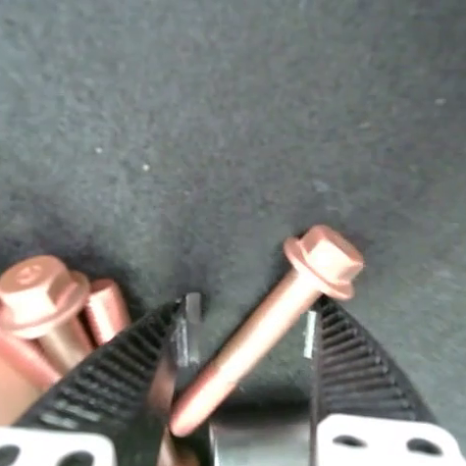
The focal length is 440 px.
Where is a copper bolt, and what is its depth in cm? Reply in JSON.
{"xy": [42, 294], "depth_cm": 10.7}
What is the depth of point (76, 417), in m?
0.079
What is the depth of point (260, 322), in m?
0.127
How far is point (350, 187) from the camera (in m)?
0.118
